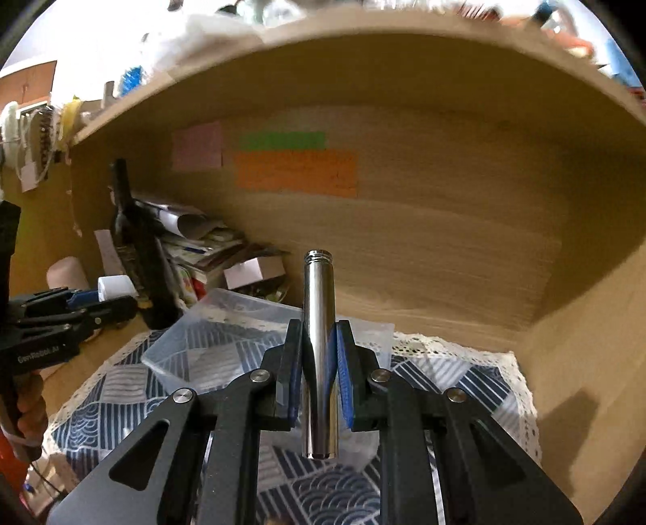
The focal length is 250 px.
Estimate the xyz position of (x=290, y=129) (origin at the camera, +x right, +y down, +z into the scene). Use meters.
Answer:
(-0.038, -0.198, 0.317)

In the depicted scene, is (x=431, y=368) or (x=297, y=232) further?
(x=297, y=232)

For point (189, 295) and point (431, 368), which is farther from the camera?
point (189, 295)

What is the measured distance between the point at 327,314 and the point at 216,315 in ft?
1.019

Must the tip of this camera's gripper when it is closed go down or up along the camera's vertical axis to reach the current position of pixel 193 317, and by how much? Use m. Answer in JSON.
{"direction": "down", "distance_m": 0.029}

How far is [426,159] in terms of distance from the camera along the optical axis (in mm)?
268

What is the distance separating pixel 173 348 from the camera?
25.8 centimetres

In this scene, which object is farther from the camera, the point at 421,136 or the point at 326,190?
the point at 326,190

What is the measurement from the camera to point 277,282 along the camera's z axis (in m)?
0.407

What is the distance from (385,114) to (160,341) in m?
0.388

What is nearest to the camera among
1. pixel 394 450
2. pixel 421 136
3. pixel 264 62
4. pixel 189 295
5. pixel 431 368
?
pixel 394 450

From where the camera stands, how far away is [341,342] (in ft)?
0.330

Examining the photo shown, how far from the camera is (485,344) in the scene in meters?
0.326

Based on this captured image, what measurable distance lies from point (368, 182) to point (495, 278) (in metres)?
0.228

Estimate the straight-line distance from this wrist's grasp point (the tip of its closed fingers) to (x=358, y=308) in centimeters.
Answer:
28.3

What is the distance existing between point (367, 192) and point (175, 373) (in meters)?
0.360

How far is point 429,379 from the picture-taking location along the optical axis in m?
0.288

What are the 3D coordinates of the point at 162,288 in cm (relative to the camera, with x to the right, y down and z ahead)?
(-26.1, 3.4, 36.1)

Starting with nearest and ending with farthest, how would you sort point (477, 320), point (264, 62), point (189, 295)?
point (264, 62)
point (477, 320)
point (189, 295)

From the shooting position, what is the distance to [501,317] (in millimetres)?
306

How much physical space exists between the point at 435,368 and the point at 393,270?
155mm

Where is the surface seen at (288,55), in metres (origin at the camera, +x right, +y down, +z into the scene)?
(-0.017, -0.126, 0.107)

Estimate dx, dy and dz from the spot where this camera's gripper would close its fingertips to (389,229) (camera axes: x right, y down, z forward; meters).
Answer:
(0.097, -0.090, 0.200)

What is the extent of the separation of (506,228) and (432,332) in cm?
20.2

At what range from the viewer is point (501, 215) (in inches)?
9.99

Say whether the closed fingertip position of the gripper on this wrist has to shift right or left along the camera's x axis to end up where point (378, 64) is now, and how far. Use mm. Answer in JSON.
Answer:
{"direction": "right", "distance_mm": 38}

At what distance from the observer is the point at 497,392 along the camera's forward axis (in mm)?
230
